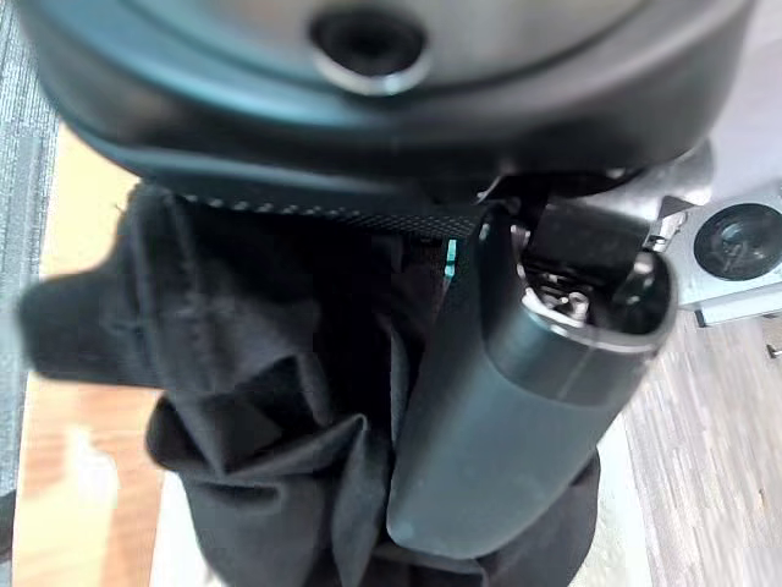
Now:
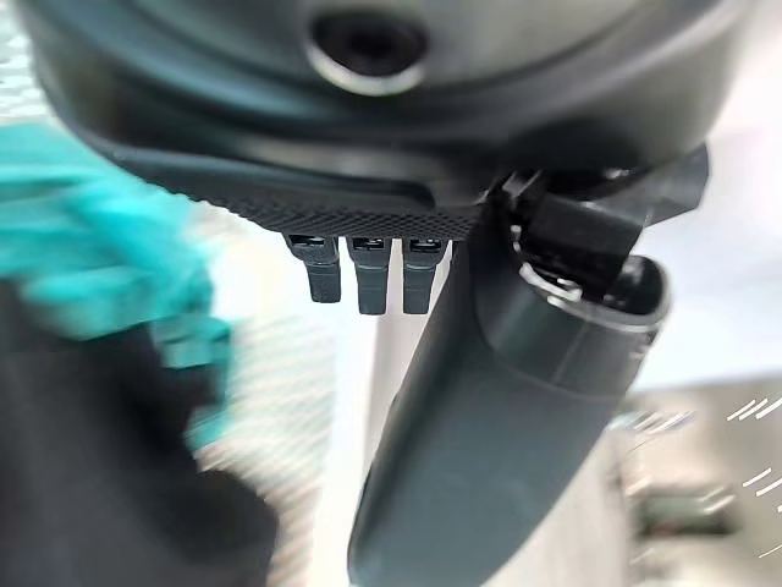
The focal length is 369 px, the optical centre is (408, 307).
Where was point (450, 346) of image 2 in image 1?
on the gripper
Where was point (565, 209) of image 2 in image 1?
on the gripper
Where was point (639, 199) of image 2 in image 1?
on the gripper
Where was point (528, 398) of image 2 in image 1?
on the gripper
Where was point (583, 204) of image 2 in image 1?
on the gripper
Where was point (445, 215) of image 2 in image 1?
on the gripper
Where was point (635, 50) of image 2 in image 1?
on the gripper
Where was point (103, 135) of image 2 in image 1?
on the gripper
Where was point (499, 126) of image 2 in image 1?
on the gripper
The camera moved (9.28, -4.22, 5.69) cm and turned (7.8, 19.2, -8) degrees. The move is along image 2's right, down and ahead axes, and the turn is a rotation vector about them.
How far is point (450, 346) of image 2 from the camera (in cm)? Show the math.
In image 1: it moves with the camera, so can't triangulate
Depth by eye ≈ 7.3 cm
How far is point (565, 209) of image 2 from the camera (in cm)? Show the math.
In image 1: it moves with the camera, so can't triangulate
Depth by eye ≈ 6.3 cm
